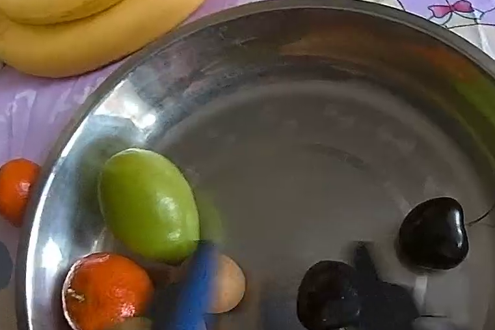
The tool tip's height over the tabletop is 30 mm.
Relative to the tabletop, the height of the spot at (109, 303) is 27 mm.
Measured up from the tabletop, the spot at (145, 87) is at 23 mm.
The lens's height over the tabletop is 159 mm.
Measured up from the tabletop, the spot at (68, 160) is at 27 mm.
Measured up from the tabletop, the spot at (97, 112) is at 29 mm.
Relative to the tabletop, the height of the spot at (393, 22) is 30 mm.
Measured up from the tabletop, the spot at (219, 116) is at 0 mm.
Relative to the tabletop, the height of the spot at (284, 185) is 0 mm.
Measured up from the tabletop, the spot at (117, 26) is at 18 mm.
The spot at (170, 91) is 15 mm above the tabletop.
